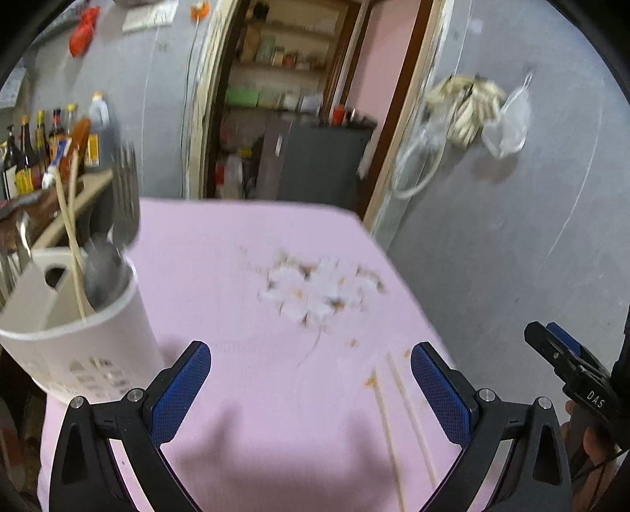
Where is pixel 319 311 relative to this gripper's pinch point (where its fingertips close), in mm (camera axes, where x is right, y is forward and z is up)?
(10, 163, -10)

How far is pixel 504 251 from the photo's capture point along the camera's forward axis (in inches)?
20.91

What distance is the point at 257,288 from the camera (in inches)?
11.83

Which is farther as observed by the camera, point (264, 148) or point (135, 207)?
point (264, 148)

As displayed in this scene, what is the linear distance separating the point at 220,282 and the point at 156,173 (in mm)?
603

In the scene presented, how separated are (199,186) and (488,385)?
3.712 feet

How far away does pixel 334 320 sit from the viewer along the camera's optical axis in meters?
0.287

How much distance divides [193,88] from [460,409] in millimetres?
819

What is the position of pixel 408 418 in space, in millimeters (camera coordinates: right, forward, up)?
(98, 200, -145)

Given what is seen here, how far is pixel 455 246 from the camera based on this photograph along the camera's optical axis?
717mm

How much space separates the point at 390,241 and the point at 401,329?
82.4cm

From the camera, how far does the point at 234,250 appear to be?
34.5cm

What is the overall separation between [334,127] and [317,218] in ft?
2.691

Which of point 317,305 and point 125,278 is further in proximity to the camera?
point 317,305

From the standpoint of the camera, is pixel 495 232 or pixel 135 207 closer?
pixel 135 207

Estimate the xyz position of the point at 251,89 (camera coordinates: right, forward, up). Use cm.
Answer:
(-47.7, 146.7, 146.2)

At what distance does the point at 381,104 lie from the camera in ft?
3.573

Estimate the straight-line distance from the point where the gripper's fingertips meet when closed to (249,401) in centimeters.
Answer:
11.1

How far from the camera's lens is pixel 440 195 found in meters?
0.764

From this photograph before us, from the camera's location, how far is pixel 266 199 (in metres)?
1.353

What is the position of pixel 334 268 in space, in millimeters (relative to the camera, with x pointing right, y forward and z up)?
(34, 368, 9)

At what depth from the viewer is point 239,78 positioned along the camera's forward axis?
1384 mm

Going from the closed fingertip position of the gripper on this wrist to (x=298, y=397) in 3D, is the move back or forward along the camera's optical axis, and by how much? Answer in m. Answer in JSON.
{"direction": "forward", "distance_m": 0.071}

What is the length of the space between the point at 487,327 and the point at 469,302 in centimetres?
10.7

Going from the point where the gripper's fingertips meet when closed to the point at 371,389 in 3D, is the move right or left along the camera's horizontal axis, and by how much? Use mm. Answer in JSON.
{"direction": "right", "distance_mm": 61}

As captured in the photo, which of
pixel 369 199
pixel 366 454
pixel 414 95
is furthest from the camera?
pixel 369 199

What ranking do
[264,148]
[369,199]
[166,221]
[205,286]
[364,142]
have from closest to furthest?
[205,286] < [166,221] < [369,199] < [364,142] < [264,148]
